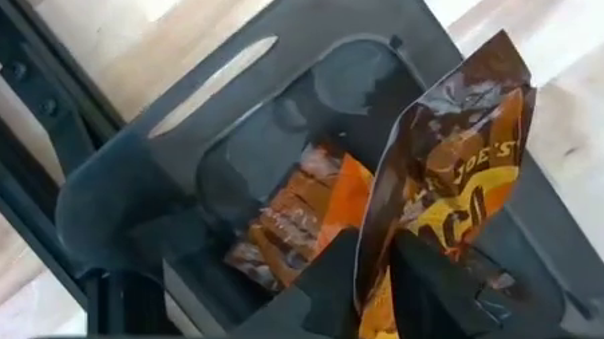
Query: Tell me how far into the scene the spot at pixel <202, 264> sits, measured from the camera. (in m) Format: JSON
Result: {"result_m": 0.195}
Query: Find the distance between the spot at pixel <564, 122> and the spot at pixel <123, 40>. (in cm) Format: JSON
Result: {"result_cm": 21.5}
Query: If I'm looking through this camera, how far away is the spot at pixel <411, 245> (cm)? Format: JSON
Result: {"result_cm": 9.2}
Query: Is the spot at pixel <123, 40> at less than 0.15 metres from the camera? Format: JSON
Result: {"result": false}
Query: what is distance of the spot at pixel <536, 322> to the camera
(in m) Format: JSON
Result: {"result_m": 0.059}
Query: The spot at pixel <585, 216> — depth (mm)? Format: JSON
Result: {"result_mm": 195}
